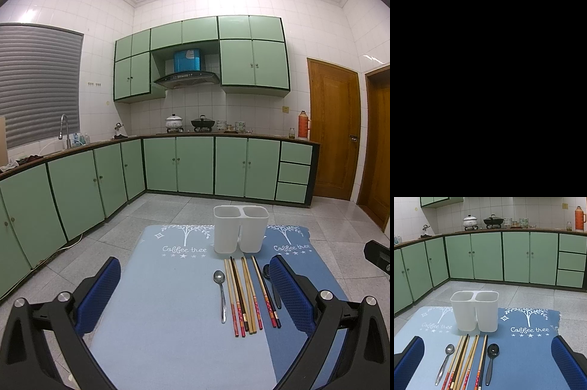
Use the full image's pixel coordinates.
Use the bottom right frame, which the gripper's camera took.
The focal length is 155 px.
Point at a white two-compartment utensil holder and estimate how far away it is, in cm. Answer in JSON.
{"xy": [475, 310], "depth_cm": 48.9}
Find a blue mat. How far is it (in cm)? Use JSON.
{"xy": [525, 382], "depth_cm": 32.6}
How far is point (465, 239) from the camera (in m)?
2.132
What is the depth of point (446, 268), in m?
2.434
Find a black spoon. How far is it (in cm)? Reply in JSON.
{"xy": [491, 363], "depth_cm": 38.8}
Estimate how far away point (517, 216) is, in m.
2.201
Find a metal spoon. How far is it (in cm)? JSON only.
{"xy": [449, 349], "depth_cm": 44.2}
